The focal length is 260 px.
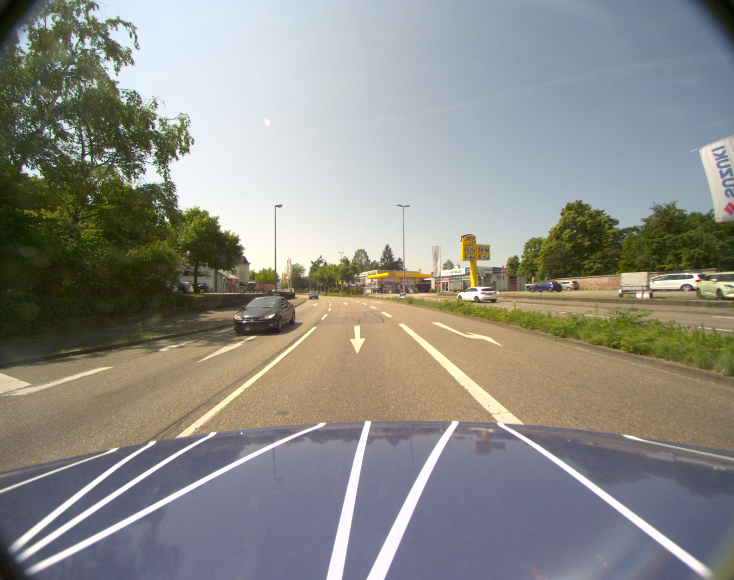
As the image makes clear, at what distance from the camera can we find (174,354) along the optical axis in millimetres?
7344

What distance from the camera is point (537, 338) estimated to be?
7471mm

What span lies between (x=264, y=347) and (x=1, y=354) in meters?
7.20

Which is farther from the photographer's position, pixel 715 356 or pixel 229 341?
pixel 229 341

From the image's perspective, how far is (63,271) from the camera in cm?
1023

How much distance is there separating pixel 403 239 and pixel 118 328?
22937mm

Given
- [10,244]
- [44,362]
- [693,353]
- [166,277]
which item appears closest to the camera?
[693,353]

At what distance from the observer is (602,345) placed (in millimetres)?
5767

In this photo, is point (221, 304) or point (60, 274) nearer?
point (60, 274)

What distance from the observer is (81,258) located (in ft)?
34.6

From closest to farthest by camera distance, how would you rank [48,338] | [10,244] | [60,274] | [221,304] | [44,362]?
[44,362], [10,244], [48,338], [60,274], [221,304]

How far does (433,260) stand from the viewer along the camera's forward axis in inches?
1679

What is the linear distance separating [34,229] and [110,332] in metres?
4.33

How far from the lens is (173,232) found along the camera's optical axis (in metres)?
12.7

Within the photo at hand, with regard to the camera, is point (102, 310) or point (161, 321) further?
point (161, 321)

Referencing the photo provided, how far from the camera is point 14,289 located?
10.4 meters

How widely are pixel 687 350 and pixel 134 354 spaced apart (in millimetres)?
13117

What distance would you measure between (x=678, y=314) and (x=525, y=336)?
10211 mm

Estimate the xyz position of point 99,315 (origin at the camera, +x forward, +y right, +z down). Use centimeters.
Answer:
(1161, -1212, 101)

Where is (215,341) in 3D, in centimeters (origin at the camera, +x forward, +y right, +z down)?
(914, -543, 171)

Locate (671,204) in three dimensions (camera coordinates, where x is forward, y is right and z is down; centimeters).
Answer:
(3219, 3787, -1101)

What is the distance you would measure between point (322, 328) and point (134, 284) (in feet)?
34.8

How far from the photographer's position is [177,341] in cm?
943
